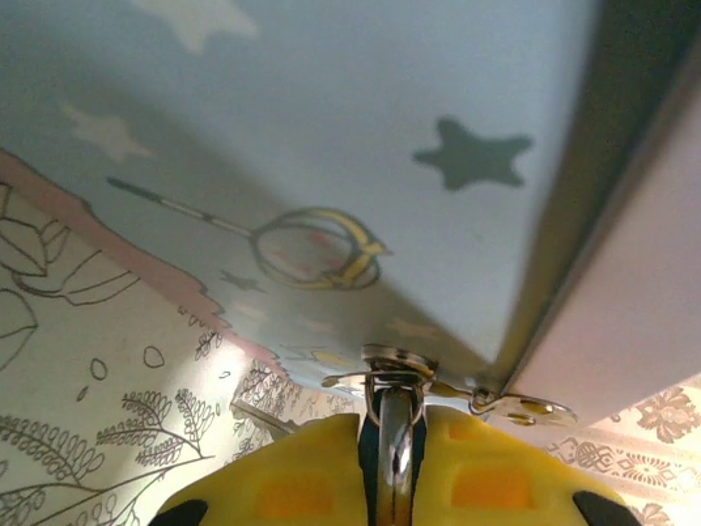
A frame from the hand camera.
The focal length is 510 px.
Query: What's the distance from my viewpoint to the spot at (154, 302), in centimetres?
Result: About 8.9 cm.
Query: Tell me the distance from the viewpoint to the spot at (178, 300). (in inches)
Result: About 3.6 in.
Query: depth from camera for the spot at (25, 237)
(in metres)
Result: About 0.063 m.
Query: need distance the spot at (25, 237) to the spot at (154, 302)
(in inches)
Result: About 1.1 in.
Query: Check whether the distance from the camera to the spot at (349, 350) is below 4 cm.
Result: No.
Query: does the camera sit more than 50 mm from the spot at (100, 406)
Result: Yes.
